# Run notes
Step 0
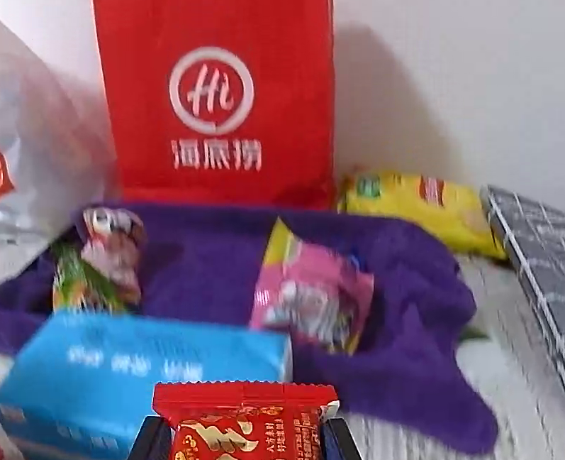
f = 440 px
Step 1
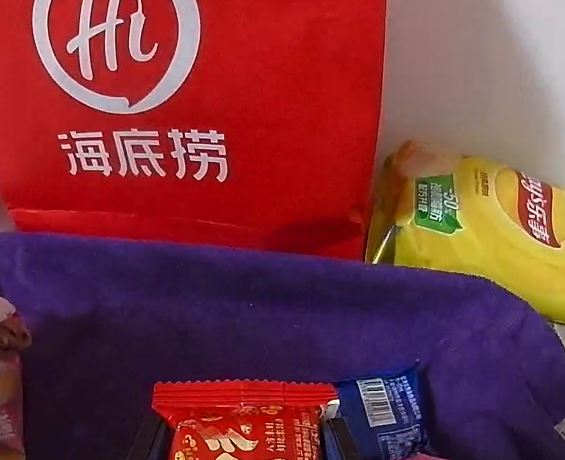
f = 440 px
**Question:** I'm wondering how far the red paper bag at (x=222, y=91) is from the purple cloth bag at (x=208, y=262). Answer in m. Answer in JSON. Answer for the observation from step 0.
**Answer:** {"estimate_m": 0.163}

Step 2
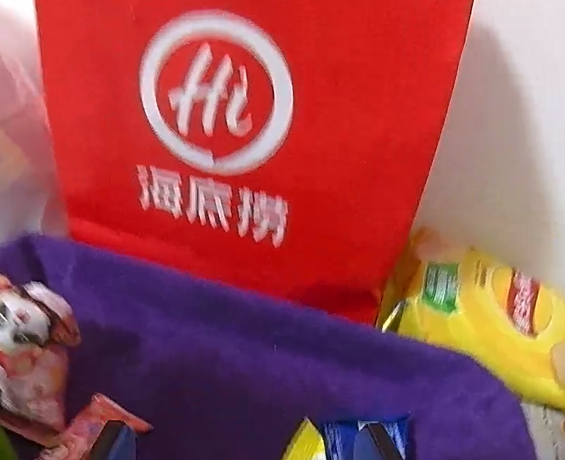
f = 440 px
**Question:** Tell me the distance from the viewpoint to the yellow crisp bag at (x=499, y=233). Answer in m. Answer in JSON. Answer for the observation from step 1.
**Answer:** {"estimate_m": 0.228}

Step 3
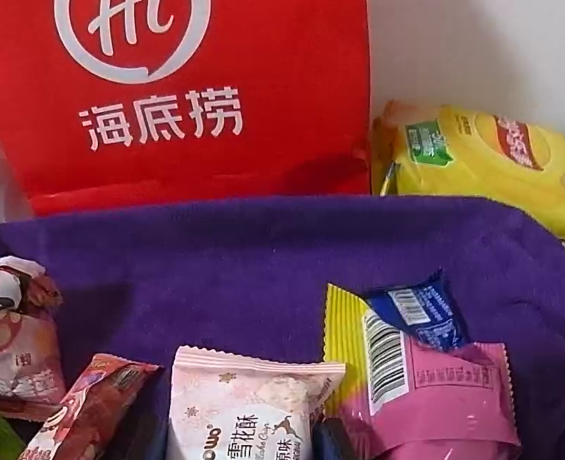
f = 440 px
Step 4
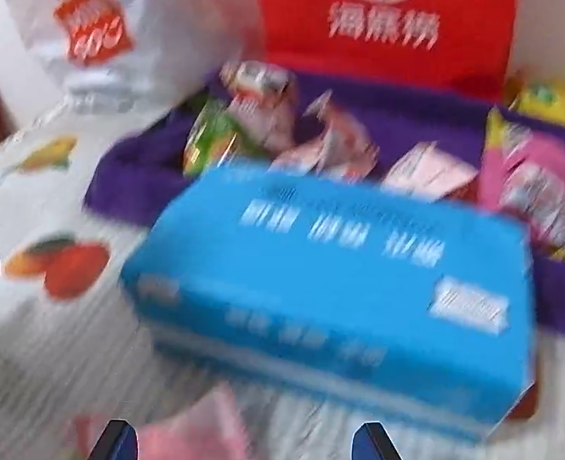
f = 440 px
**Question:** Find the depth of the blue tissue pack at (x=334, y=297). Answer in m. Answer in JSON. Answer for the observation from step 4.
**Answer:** {"estimate_m": 0.142}

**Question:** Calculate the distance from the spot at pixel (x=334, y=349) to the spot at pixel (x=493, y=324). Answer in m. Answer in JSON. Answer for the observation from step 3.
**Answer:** {"estimate_m": 0.092}

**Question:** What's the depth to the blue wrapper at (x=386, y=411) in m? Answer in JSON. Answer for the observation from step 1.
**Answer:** {"estimate_m": 0.172}

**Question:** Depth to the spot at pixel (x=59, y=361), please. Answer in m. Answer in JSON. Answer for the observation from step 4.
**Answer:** {"estimate_m": 0.192}

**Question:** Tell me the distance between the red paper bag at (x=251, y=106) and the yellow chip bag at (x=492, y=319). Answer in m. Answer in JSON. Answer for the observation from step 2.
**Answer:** {"estimate_m": 0.207}

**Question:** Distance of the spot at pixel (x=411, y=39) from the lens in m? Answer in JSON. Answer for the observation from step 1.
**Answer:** {"estimate_m": 0.268}

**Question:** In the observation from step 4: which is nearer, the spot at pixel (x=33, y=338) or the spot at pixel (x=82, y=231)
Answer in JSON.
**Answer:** {"estimate": "spot at pixel (x=33, y=338)"}

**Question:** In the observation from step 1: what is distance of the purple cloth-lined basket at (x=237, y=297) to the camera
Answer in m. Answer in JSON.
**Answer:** {"estimate_m": 0.228}

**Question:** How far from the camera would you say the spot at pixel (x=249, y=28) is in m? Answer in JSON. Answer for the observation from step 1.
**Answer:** {"estimate_m": 0.156}

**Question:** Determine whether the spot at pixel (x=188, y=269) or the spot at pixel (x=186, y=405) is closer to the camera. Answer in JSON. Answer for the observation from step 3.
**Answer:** {"estimate": "spot at pixel (x=186, y=405)"}

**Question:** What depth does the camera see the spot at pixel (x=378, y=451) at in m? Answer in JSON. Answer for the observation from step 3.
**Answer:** {"estimate_m": 0.102}

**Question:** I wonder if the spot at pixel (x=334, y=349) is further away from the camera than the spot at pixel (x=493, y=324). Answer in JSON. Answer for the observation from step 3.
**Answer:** {"estimate": false}

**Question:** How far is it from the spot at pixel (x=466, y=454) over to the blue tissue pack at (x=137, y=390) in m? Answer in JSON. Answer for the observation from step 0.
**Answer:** {"estimate_m": 0.191}

